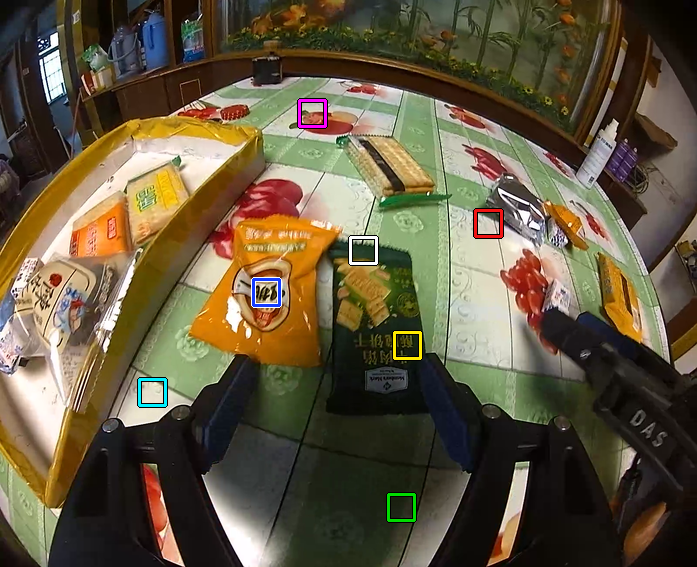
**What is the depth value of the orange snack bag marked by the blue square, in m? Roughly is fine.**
The distance between the lens and the orange snack bag marked by the blue square is 0.13 meters.

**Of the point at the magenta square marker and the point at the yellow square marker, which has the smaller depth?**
Of the two, the point at the magenta square marker and the point at the yellow square marker, the one nearest the camera is the point at the yellow square marker.

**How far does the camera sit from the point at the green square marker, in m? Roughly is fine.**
The range from the camera to the point at the green square marker is 0.09 meters.

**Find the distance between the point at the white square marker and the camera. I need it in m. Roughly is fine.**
The distance between the lens and the point at the white square marker is 0.15 meters.

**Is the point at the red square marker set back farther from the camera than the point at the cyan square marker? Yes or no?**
yes

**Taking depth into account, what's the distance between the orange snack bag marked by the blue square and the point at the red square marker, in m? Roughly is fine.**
From the orange snack bag marked by the blue square to the point at the red square marker it is 0.19 meters.

